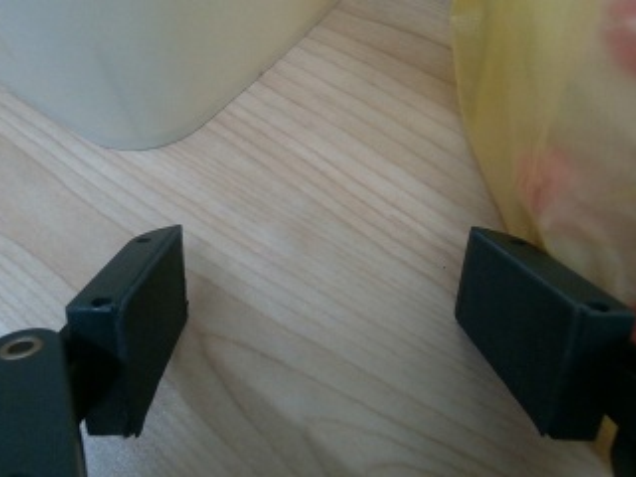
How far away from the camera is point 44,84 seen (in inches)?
4.46

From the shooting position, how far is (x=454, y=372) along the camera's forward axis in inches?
3.99

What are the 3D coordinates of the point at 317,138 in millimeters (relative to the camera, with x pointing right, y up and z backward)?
(-1, 30, -132)

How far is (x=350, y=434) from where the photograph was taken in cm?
9.3

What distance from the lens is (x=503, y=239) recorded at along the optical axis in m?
0.09

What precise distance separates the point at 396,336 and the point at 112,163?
0.09 m

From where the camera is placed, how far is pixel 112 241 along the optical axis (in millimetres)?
110

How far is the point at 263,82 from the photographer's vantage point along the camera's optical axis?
0.14m

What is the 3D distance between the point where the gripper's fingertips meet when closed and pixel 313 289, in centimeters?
0.8

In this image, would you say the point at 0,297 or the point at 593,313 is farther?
the point at 0,297

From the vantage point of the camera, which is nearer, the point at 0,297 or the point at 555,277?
the point at 555,277

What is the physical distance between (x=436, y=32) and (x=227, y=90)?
0.260 ft

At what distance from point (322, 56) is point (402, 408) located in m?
0.11

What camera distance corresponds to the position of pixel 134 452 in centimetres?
8.8

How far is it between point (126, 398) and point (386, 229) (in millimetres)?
77

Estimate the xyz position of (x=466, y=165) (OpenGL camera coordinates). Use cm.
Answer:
(4.3, 2.1, -13.0)

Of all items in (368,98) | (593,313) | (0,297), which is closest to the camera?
(593,313)

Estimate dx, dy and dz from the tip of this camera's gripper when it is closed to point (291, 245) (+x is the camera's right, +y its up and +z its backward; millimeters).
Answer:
(-6, 5, -1)

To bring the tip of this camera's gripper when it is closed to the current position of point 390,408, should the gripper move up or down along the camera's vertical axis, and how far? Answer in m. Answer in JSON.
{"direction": "down", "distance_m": 0.031}

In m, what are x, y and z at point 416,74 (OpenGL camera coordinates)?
(0.032, 0.055, -0.147)

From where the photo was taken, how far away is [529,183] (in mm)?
90

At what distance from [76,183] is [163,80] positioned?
1.59 inches

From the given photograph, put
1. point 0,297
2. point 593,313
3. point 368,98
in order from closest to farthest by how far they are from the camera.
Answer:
point 593,313 < point 0,297 < point 368,98

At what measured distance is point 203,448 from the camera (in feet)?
0.29

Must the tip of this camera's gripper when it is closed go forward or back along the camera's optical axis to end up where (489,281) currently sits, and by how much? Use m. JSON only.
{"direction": "back", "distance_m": 0.028}

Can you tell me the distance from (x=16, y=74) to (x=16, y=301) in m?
0.07

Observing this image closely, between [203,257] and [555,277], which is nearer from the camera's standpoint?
[555,277]
